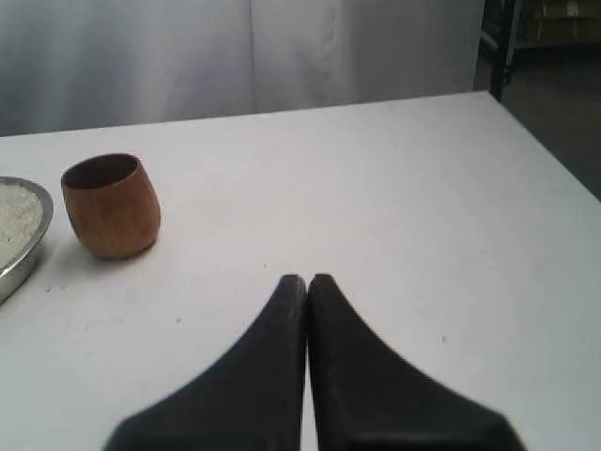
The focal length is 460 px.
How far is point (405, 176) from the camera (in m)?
0.514
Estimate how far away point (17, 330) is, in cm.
36.2
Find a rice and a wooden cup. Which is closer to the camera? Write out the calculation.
Rice: pixel (20, 204), depth ~ 45.4 cm
Wooden cup: pixel (111, 202), depth ~ 38.2 cm
Comparison: 38.2 < 45.4
Closer: wooden cup
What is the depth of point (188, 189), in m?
0.521
